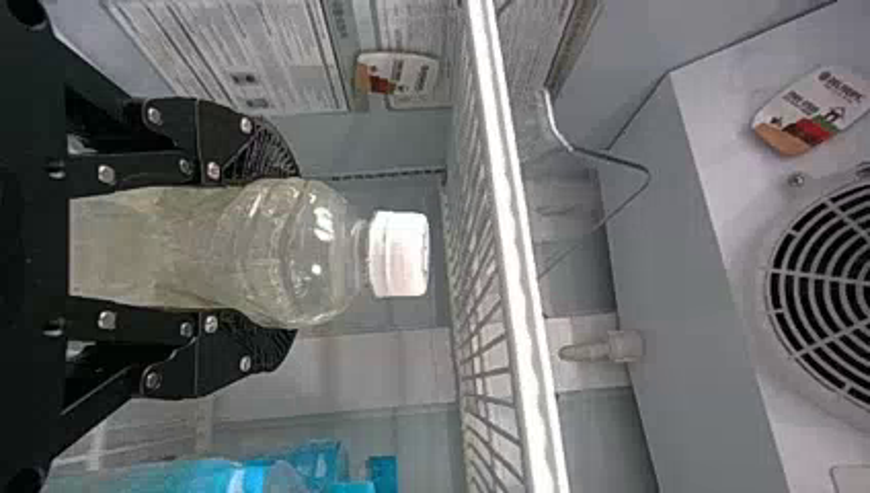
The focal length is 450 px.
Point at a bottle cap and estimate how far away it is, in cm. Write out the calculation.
Position in the image: (401, 229)
Endpoints: (399, 212), (399, 294)
Size in the image = 294 - 212 = 82 px
Actual size ≈ 2.7 cm
Distance = focal length · actual size / size in the image = 450 · 2.7 / 82 = 14.8 cm
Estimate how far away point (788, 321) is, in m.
0.307
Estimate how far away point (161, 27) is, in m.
0.312
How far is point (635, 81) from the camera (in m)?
0.414
